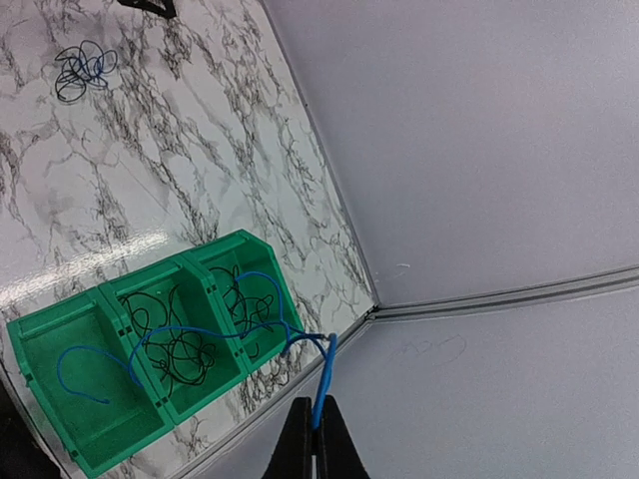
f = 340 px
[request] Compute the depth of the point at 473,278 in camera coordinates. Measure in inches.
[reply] 26.5 in
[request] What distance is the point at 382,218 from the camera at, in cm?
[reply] 76.5 cm
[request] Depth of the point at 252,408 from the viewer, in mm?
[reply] 499 mm
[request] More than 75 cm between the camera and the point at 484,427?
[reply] No
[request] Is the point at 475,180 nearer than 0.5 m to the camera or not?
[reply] No
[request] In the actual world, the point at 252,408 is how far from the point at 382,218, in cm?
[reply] 48.6 cm
